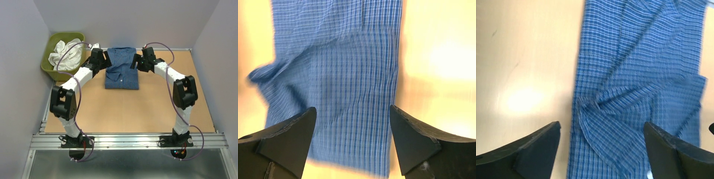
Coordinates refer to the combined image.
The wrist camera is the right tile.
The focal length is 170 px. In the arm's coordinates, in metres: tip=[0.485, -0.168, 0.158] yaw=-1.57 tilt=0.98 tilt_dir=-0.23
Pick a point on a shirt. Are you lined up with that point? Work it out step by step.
Shirt: pixel (638, 85)
Where the gripper would land, going straight down: (581, 121)
Gap right in the picture: about 0.098 m
Gap up in the picture: about 0.058 m
Picture right, in the arm's axes = (cos(yaw), sin(yaw)) = (cos(-1.57), sin(-1.57)) = (0.001, -1.000)
Picture up, in the arm's axes = (-sin(yaw), cos(yaw)) = (1.000, 0.001)
Move = gap right * picture right + gap up * picture up = 0.098 * (0.001, -1.000) + 0.058 * (1.000, 0.001) = (0.058, -0.098) m
Target = tip + move = (0.485, -0.168) + (0.058, -0.098) = (0.543, -0.266) m
Distance to move = sqrt(0.058^2 + (-0.098)^2) = 0.114 m
Lined up (within 0.02 m)? 0.114 >= 0.02, so no
